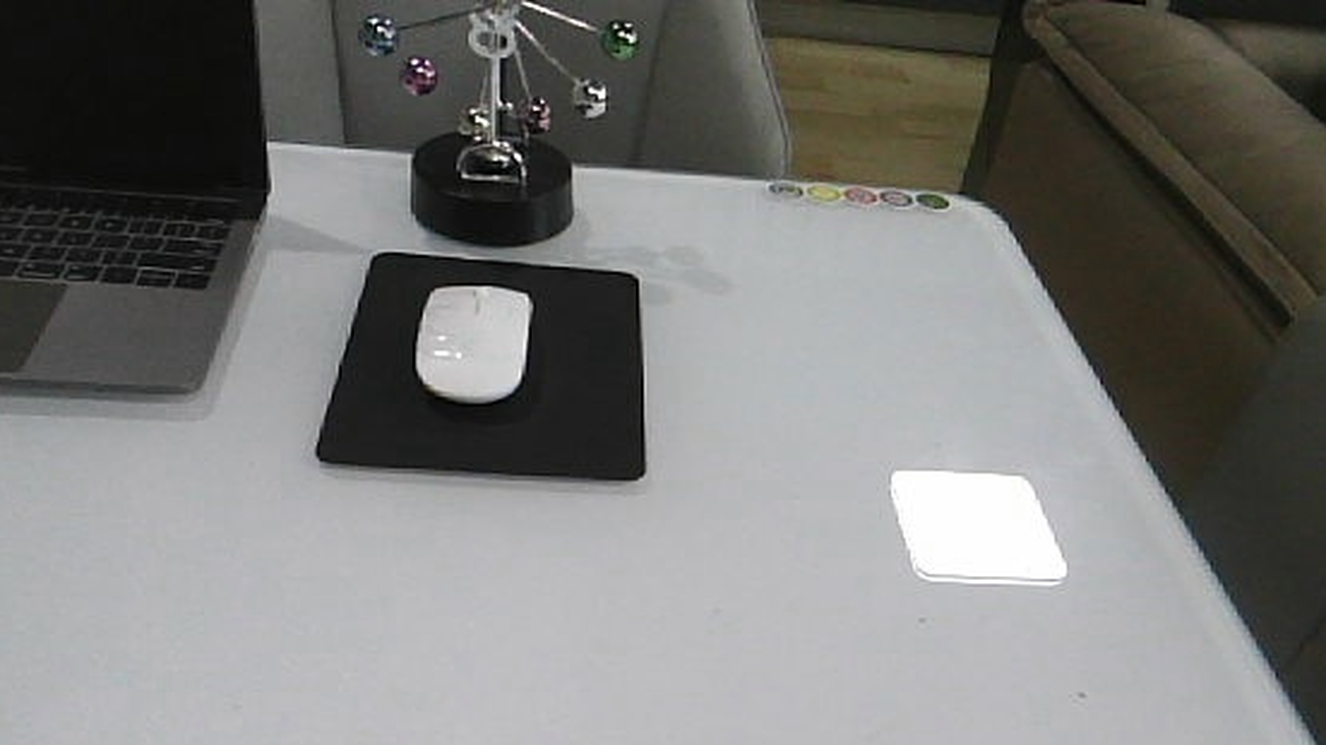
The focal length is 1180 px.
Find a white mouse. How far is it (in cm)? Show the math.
Location: (472, 337)
Edge pixels: (419, 337), (524, 350)
Span in pixels = √((524 − 419)² + (350 − 337)²) = 106 px
True span ≈ 5.6 cm
Distance from the camera = focal length × true span ÷ span in pixels = 1180 × 5.6 ÷ 106 = 62.3 cm
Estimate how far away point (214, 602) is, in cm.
50.8
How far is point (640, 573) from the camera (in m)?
0.554
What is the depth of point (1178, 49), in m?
1.402
